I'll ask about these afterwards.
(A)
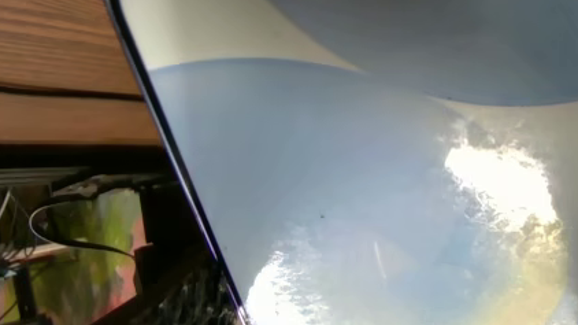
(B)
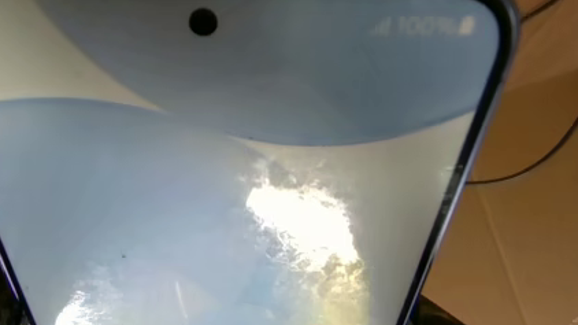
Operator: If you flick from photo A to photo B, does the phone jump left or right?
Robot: left
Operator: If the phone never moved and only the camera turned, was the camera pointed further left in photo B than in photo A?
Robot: no
